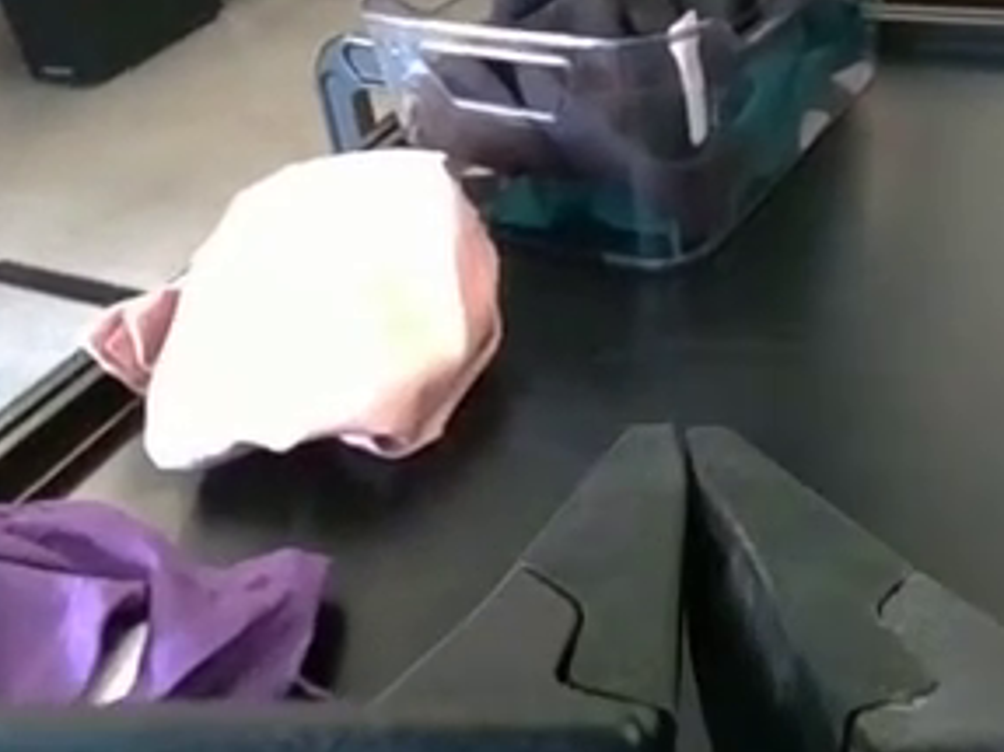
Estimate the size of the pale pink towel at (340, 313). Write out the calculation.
Real size: about 13.8 cm
Edges: (144, 425), (485, 232)
Size in the image = sqrt((485 - 144)^2 + (425 - 232)^2) = 392 px
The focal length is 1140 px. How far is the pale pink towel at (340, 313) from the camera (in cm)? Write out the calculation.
Depth = focal length * real size / size in the image = 1140 * 13.8 / 392 = 40.1 cm
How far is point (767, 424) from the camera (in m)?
0.385
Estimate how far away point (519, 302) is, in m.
0.469
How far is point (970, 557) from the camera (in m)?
0.325
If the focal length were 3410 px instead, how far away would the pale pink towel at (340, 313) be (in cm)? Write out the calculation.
Depth = focal length * real size / size in the image = 3410 * 13.8 / 392 = 120.0 cm
